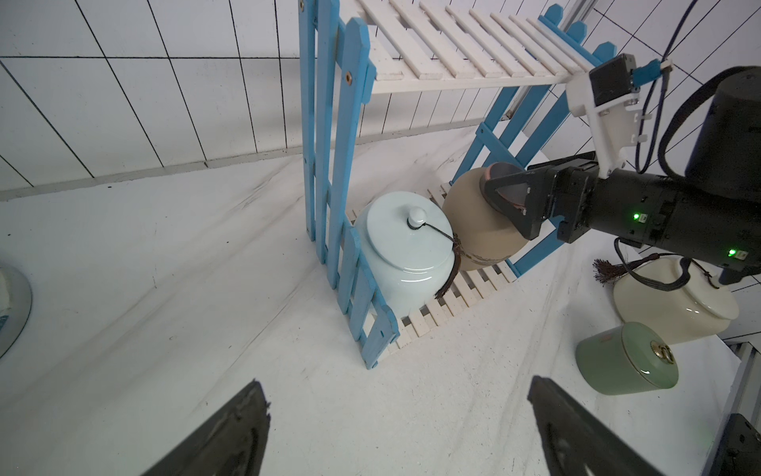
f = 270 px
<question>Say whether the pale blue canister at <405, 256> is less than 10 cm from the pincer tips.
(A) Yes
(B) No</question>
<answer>B</answer>
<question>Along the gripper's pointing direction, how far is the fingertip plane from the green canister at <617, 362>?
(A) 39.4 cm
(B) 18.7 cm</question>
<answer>B</answer>
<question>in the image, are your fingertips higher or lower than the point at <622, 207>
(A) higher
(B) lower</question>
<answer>B</answer>
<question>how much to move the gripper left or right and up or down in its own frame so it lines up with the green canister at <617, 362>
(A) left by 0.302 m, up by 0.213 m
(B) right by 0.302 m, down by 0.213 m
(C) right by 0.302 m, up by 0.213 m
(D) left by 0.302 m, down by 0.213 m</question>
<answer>B</answer>
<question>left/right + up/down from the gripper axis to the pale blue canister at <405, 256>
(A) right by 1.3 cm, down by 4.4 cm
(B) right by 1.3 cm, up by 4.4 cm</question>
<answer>A</answer>
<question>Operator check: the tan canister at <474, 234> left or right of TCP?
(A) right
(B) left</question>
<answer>A</answer>
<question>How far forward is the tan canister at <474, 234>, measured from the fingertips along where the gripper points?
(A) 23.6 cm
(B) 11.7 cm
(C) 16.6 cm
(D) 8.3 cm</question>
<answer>A</answer>
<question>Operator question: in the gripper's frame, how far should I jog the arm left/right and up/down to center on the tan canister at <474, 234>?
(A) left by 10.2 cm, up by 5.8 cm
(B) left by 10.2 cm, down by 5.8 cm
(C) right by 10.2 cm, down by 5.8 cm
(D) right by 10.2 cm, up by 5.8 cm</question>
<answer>C</answer>
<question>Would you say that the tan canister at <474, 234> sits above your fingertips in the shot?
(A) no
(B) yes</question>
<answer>B</answer>
